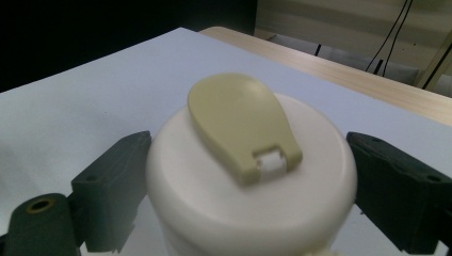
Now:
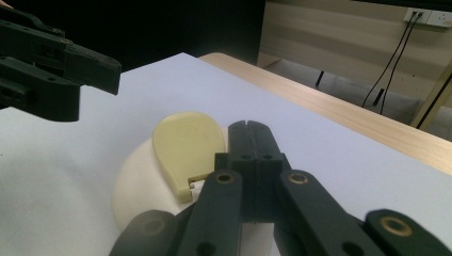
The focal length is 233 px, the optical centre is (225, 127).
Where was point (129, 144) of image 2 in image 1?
[136, 125]
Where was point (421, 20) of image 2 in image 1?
out of view
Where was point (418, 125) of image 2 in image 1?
hidden
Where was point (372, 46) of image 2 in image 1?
[372, 15]
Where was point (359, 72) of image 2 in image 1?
[359, 43]
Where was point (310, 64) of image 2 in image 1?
[307, 38]
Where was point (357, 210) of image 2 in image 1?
hidden
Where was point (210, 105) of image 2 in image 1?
hidden
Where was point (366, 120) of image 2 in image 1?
[383, 88]
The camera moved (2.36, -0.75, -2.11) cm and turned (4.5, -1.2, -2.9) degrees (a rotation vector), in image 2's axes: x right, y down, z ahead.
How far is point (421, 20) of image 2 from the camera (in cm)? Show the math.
In image 1: out of view, so can't triangulate
Depth ≈ 101.7 cm
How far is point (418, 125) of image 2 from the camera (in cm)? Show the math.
In image 1: hidden, so can't triangulate
Depth ≈ 125.0 cm
